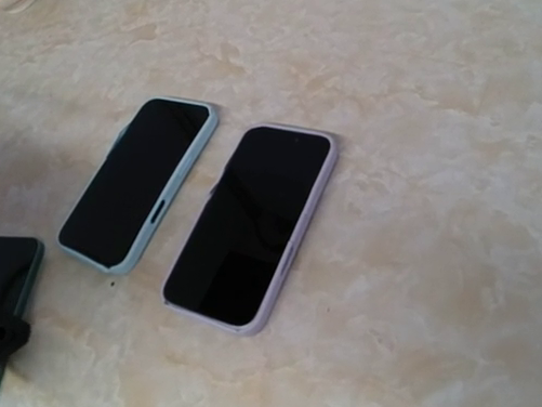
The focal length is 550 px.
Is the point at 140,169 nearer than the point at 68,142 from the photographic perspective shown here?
Yes

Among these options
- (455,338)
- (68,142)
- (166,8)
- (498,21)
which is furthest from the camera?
(166,8)

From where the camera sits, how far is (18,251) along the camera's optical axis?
0.415 m

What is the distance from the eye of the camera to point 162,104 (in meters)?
0.447

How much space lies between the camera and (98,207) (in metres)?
0.407

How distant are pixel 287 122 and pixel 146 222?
0.128m

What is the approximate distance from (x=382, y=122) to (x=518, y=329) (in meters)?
0.173

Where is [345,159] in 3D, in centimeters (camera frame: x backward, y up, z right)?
(-38.0, 3.0, 5.2)

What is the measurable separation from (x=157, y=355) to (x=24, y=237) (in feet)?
0.537

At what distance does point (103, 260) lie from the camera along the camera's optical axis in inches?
14.97

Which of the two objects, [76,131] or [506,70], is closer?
[506,70]

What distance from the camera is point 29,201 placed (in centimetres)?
45.2

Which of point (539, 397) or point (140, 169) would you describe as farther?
point (140, 169)

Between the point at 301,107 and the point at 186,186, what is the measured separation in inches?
4.15

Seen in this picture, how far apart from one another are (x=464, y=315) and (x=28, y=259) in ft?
1.039

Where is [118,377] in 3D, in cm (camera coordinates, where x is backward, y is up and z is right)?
(-34.3, -11.2, -9.8)

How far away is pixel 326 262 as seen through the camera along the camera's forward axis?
0.343 m

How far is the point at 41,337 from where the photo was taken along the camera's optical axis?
1.233 ft

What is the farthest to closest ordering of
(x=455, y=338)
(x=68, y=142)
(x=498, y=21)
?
1. (x=68, y=142)
2. (x=498, y=21)
3. (x=455, y=338)

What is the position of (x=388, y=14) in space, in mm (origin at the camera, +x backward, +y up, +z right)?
(-445, 159, 99)

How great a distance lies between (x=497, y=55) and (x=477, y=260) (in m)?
0.170

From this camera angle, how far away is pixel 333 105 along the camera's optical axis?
0.409m

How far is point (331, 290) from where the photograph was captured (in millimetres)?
332
